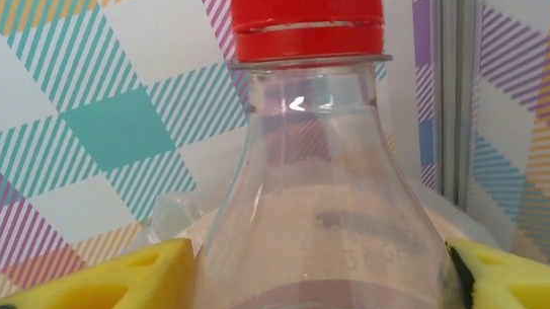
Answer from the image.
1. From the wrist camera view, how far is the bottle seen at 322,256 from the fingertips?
20 mm
